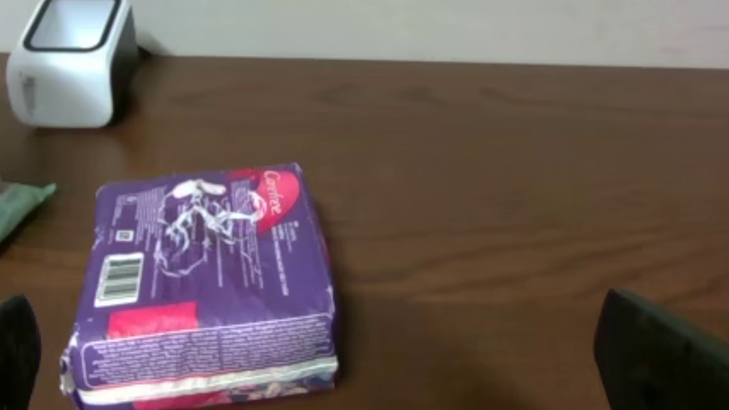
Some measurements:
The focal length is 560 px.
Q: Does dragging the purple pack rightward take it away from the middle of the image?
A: no
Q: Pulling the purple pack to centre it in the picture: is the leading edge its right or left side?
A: right
